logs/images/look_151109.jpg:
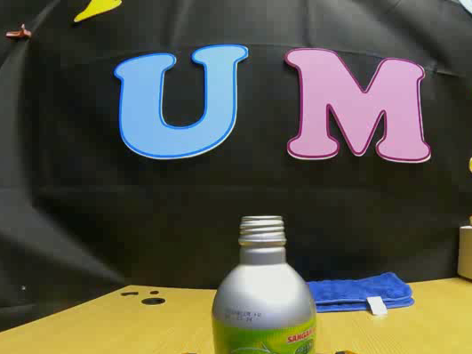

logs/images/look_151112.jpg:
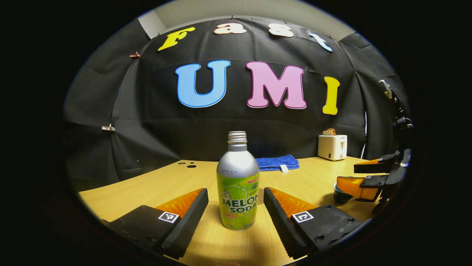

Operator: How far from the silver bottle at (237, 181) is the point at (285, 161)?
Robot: 47.9 cm.
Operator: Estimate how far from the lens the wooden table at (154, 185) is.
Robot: 30.9 cm.
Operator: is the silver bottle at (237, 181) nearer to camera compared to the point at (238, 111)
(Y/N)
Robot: Y.
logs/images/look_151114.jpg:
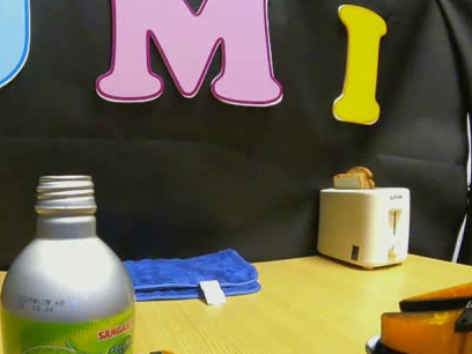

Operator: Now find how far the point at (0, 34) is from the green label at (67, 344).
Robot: 54.1 cm.
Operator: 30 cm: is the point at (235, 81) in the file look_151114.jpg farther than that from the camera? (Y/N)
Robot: Y.
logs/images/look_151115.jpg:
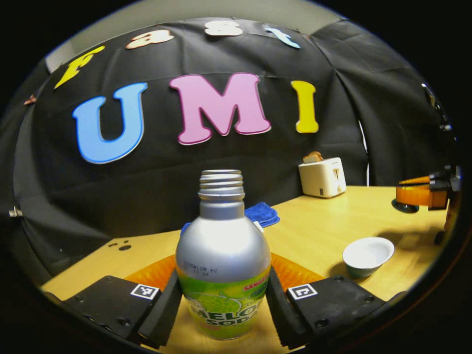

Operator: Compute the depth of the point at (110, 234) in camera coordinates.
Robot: 43.8 cm.
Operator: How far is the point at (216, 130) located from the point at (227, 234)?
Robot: 47.1 cm.
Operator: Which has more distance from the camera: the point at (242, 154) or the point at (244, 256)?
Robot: The point at (242, 154).
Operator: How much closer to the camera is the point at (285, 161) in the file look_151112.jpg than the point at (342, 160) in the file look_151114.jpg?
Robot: 25.8 cm.
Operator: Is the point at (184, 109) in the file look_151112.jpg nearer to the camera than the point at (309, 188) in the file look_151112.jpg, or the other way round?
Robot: The point at (309, 188) in the file look_151112.jpg.
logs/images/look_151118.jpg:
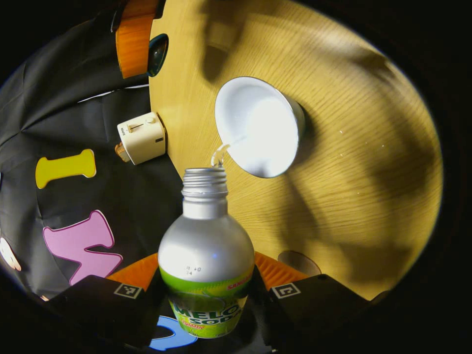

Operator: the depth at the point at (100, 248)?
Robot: 30.1 cm.
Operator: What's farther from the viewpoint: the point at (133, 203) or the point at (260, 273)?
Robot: The point at (133, 203).
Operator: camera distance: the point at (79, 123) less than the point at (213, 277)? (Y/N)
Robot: N.
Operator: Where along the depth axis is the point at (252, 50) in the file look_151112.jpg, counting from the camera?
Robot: 51.6 cm.
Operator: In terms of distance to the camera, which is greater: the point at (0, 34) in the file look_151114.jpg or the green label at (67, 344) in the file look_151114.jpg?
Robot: The point at (0, 34) in the file look_151114.jpg.
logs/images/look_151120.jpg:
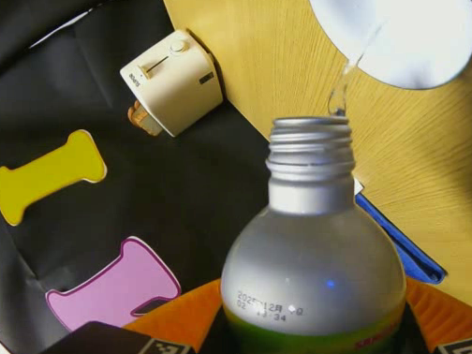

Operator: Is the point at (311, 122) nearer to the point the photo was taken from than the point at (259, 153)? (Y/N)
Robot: Y.
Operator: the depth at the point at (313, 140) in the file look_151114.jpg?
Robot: 75.2 cm.
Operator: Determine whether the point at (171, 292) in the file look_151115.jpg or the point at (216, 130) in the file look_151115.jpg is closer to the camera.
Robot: The point at (171, 292) in the file look_151115.jpg.
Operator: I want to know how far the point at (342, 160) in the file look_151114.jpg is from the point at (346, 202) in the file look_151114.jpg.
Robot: 12.2 cm.
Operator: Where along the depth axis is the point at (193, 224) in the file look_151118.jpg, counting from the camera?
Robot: 8.3 cm.
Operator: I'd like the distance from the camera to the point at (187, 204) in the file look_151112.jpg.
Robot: 9.4 cm.
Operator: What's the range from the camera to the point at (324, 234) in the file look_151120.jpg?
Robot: 7.9 cm.
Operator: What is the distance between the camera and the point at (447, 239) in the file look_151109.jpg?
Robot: 55.6 cm.
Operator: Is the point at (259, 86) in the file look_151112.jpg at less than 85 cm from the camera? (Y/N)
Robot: Y.
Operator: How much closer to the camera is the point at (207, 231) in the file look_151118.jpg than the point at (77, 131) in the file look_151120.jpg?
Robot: 52.5 cm.
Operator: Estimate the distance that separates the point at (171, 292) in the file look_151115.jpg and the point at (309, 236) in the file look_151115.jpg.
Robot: 34.3 cm.
